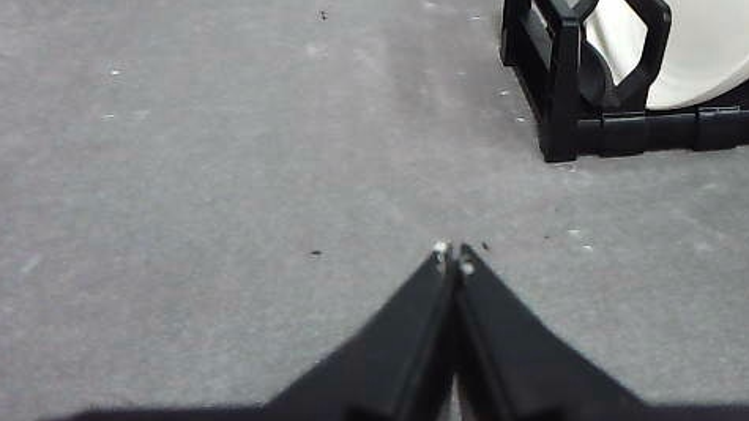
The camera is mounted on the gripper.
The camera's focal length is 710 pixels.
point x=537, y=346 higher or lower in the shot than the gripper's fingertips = lower
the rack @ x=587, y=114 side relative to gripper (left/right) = right
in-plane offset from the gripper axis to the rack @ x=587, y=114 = 7 centimetres to the right and 5 centimetres down
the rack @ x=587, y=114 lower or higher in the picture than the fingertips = higher
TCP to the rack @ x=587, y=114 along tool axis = 23 centimetres
